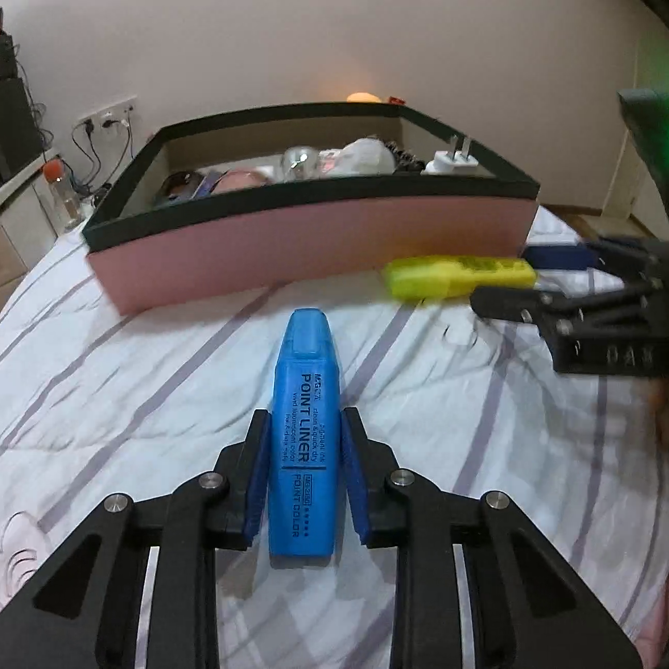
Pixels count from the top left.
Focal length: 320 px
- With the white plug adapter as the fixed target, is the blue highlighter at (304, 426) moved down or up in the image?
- up
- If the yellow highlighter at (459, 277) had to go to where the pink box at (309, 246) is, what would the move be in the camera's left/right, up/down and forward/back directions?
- 8.0 cm to the left, 1.5 cm up, 0.8 cm forward
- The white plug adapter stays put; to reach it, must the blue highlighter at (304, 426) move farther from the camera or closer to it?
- farther
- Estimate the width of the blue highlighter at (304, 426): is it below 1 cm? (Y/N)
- N
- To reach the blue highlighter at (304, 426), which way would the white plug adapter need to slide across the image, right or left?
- left
